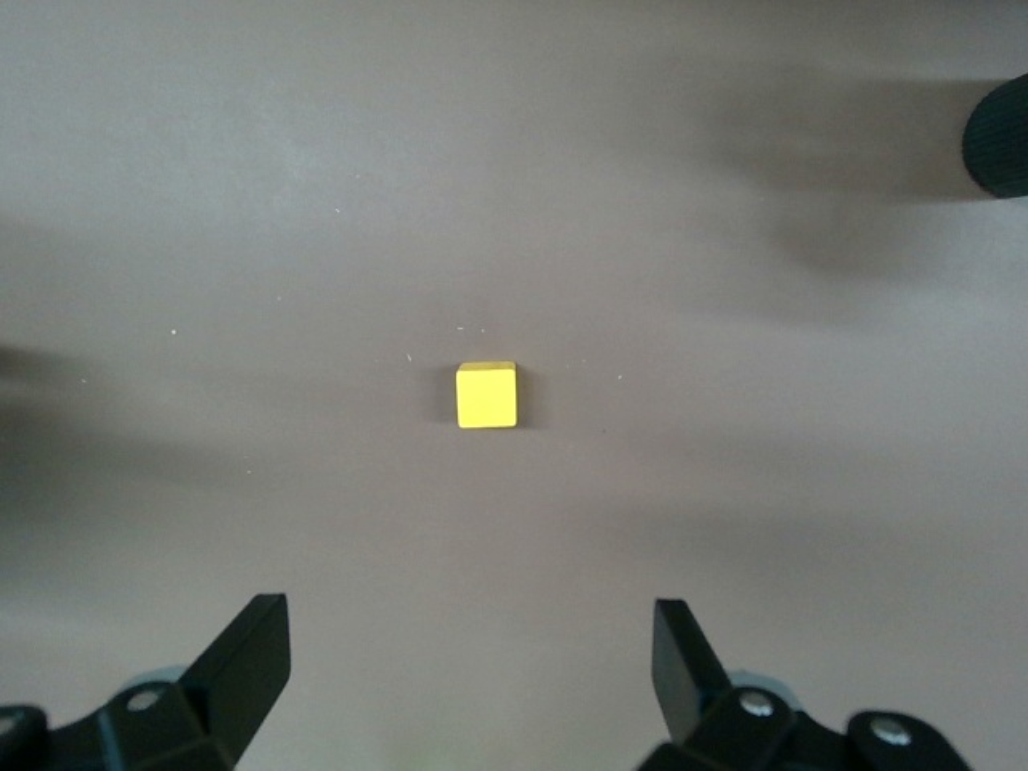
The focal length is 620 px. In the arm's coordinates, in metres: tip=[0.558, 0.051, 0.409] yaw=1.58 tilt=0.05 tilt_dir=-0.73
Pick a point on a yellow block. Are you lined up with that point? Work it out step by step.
Yellow block: pixel (487, 384)
Where the gripper would land: (516, 393)
Gap right in the picture ≈ -0.024 m
Gap up in the picture ≈ 0.007 m
Picture right, in the arm's axes = (cos(yaw), sin(yaw)) = (cos(1.58), sin(1.58)) = (-0.009, 1.000)
Picture up, in the arm's axes = (-sin(yaw), cos(yaw)) = (-1.000, -0.009)
Move = gap right × picture right + gap up × picture up = -0.024 × (-0.009, 1.000) + 0.007 × (-1.000, -0.009) = (-0.007, -0.024) m
Target = tip + move = (0.558, 0.051) + (-0.007, -0.024) = (0.551, 0.027) m
Length of the move = √((-0.007)² + (-0.024)²) = 0.025 m
Lined up (within 0.02 m)? 0.025 ≥ 0.02, so no
